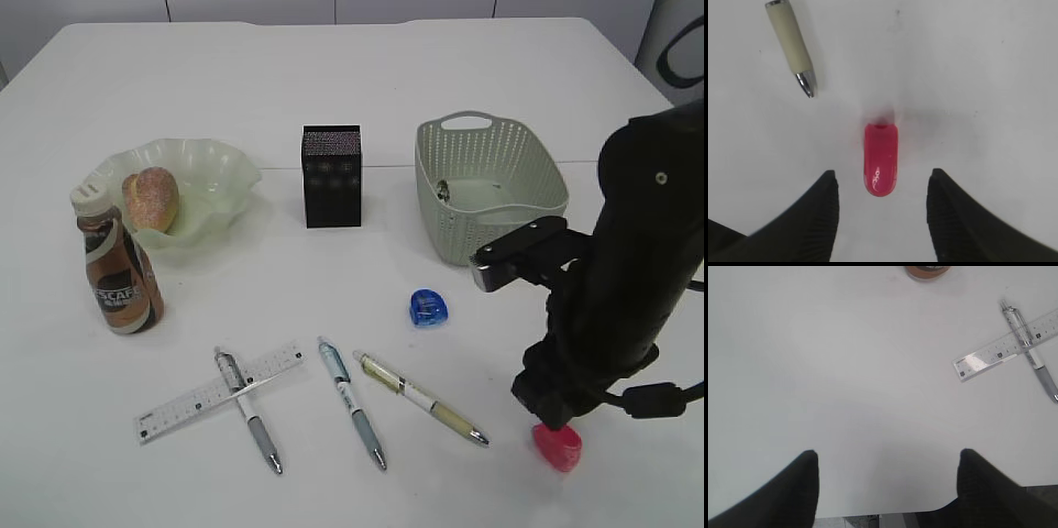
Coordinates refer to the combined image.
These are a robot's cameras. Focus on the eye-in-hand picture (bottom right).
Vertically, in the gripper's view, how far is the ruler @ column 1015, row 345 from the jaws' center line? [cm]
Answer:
Go 0.1 cm up.
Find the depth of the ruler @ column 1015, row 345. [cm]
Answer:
Maybe 35.5 cm.
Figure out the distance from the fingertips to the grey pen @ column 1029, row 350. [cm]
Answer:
Something like 30.5 cm.
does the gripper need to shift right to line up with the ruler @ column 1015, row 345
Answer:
Yes.
